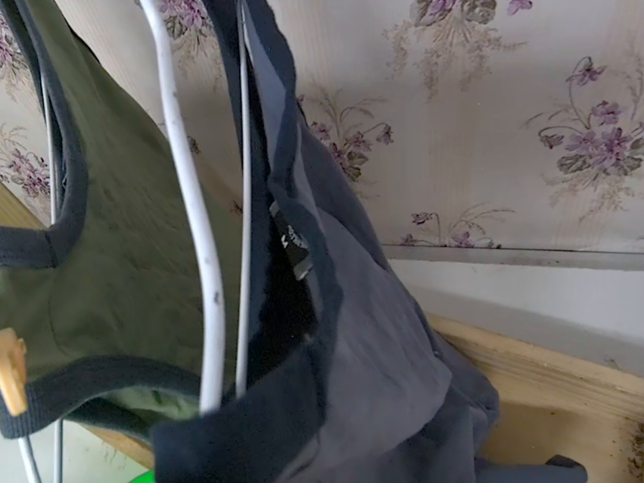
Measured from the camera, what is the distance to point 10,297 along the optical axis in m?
0.172

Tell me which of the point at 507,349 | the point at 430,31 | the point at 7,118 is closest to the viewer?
the point at 430,31

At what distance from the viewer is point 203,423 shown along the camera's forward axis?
8.0 cm

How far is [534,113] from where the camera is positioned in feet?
1.675

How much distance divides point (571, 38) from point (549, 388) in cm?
27.4

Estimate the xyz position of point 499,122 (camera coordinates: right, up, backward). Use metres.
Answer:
(0.151, 0.100, -0.521)

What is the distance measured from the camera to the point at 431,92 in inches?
19.78

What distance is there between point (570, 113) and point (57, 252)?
0.448m

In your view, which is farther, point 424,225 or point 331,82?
point 424,225

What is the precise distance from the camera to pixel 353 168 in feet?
1.914

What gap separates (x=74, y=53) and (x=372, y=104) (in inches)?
11.02

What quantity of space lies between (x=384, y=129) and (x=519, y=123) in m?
0.113

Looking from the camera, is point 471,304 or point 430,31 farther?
point 471,304

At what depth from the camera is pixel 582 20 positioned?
0.446 meters

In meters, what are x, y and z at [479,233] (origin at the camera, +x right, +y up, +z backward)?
(0.163, 0.008, -0.632)

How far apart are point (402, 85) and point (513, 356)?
0.792 ft

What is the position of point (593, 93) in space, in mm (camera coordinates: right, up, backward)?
(210, 113, -492)

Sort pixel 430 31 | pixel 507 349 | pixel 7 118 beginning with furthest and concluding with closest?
1. pixel 7 118
2. pixel 507 349
3. pixel 430 31

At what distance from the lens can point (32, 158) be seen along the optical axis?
0.625m

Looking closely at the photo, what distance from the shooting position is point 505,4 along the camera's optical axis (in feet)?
1.437

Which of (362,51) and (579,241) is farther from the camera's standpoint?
(579,241)

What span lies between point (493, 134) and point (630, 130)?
100 millimetres

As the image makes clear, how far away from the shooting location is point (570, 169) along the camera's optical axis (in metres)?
0.554
